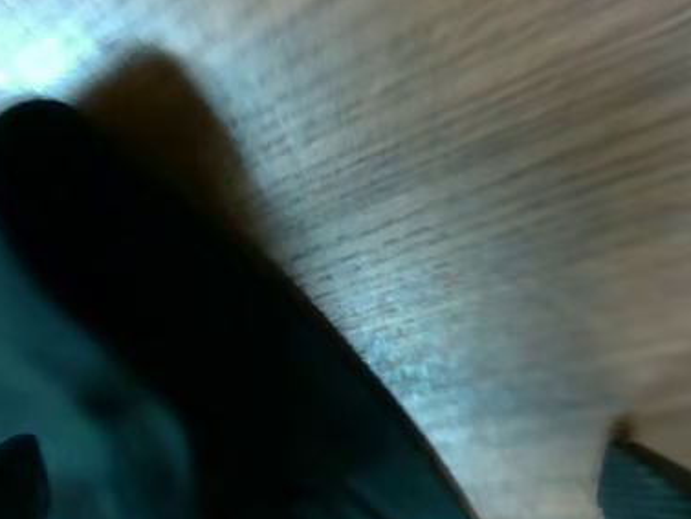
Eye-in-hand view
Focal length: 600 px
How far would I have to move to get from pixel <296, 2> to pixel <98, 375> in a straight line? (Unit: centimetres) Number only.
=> 7.8
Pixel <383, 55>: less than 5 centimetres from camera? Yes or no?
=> No
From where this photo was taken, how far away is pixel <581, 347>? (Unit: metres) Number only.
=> 0.090
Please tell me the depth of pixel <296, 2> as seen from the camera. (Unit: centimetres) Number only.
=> 7.7
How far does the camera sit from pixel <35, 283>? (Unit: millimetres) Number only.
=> 105
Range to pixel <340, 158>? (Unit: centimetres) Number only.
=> 8.6
